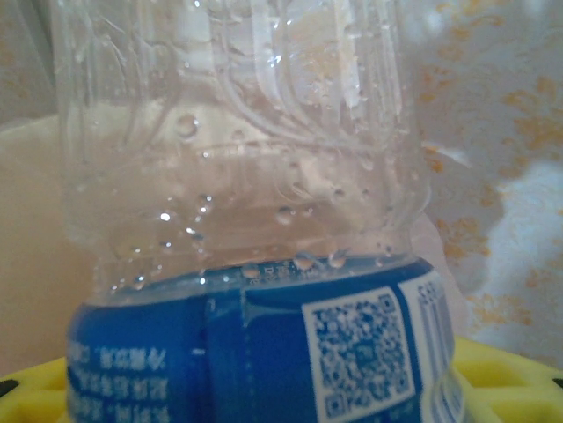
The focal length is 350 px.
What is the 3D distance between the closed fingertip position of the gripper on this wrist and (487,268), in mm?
267

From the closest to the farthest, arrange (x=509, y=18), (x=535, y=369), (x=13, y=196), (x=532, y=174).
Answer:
(x=535, y=369) → (x=509, y=18) → (x=13, y=196) → (x=532, y=174)

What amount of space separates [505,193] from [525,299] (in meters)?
0.118

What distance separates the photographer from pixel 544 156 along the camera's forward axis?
8.50 inches

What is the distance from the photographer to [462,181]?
0.820 ft

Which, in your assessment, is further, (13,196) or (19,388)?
(13,196)

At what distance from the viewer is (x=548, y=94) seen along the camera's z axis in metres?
0.193

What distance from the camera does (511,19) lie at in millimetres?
178

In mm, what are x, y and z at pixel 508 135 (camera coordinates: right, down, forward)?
(146, -48, 216)

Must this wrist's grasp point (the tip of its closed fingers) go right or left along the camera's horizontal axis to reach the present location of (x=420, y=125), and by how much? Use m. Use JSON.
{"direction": "right", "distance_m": 0.096}

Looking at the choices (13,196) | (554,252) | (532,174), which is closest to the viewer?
(13,196)

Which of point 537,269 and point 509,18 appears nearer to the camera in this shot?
point 509,18

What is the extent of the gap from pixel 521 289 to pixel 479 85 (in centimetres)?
18.8

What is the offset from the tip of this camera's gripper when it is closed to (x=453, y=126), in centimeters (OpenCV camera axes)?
(11.5, -9.1, 13.3)

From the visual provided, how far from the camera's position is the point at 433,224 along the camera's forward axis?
0.932 ft

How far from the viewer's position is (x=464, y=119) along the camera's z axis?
0.221 m

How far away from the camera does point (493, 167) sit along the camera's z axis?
0.766 feet

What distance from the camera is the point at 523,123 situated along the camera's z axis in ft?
0.683

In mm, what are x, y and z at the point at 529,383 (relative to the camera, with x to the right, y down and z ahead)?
(45, 31, 61)

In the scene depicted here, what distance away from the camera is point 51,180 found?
214mm

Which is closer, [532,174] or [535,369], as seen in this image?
[535,369]

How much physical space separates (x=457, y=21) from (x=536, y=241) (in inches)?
6.81

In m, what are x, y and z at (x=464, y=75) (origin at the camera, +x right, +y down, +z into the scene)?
(0.111, -0.081, 0.204)

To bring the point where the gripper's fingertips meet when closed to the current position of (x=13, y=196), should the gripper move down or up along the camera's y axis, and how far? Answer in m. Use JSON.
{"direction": "up", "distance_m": 0.044}

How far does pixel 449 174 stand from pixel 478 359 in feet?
0.679

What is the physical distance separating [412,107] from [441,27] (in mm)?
49

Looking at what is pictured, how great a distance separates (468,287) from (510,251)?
58mm
